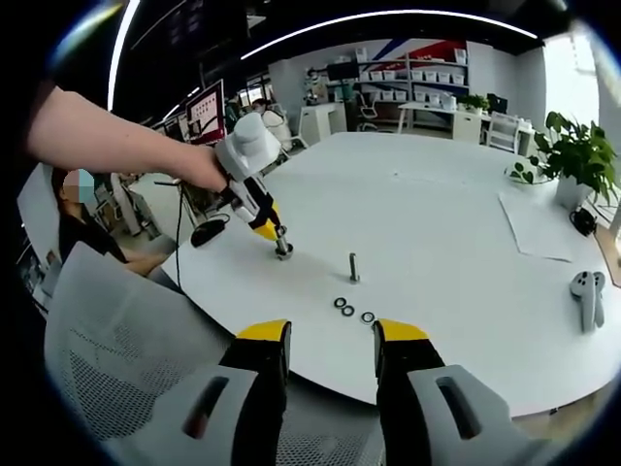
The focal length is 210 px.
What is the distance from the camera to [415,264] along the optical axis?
330mm

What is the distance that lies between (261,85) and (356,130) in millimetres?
3202

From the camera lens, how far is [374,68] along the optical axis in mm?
4120

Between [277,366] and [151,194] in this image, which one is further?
[151,194]

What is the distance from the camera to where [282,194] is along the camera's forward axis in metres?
0.620

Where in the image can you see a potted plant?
(573,156)

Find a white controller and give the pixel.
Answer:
(587,296)

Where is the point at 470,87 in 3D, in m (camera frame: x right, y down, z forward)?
(3.589, -3.483, 3.081)

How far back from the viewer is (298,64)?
4.331 metres

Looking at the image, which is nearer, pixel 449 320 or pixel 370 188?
pixel 449 320

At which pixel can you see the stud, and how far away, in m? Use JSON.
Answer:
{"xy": [355, 266], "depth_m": 0.305}

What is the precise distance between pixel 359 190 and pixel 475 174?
17.30 inches

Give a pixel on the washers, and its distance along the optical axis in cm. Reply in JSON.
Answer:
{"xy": [348, 312], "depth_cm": 28.5}

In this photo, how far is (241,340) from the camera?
3.18 inches

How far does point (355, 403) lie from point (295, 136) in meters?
2.557

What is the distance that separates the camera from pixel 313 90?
4.097m

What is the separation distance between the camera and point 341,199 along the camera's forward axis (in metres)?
0.536

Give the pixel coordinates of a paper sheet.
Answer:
(534, 228)

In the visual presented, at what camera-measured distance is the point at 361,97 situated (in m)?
3.878

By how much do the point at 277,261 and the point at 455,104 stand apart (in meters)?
3.488

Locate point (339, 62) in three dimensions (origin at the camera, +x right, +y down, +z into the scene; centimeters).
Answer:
(42.6, -468.9, 429.7)

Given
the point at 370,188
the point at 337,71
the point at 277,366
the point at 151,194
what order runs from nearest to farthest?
the point at 277,366, the point at 370,188, the point at 151,194, the point at 337,71
